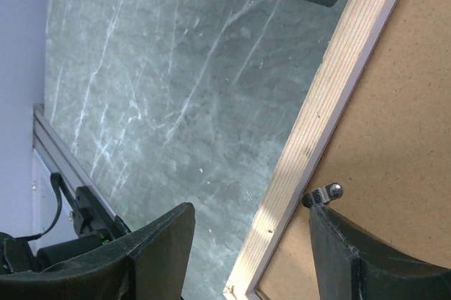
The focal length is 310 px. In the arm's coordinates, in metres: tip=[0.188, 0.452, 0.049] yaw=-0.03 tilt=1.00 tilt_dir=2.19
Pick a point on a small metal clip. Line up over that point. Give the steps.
Small metal clip: at (324, 193)
Spot straight below the gripper: (273, 204)
Offset right in the picture ≈ 0.025 m
Offset up in the picture ≈ 0.009 m
Picture right, in the arm's axes = (cos(yaw), sin(yaw)) = (cos(-0.03), sin(-0.03)) = (1.000, -0.030)
Picture up, in the arm's axes = (-sin(yaw), cos(yaw)) = (0.030, 1.000)
Move = offset right × picture right + offset up × picture up = 0.025 × (1.000, -0.030) + 0.009 × (0.030, 1.000) = (0.025, 0.008) m
Target = tip + move = (0.188, 0.452) + (0.025, 0.008) = (0.213, 0.460) m
Length of the move = √(0.025² + 0.008²) = 0.026 m
Lined up already (within 0.02 m)? 0.026 ≥ 0.02, so no
